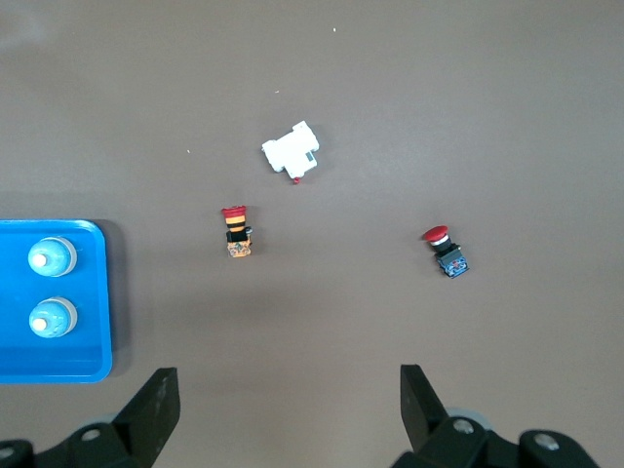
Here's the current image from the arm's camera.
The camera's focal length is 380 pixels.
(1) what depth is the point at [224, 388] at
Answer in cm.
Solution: 63.2 centimetres, roughly.
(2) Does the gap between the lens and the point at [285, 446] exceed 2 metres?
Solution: no
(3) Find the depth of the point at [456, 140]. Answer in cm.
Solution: Estimated at 58.6 centimetres.
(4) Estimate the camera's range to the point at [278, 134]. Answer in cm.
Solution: 58.7 centimetres, roughly.
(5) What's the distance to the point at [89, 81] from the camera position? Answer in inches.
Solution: Around 22.8 inches.
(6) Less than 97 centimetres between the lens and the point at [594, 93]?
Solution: yes
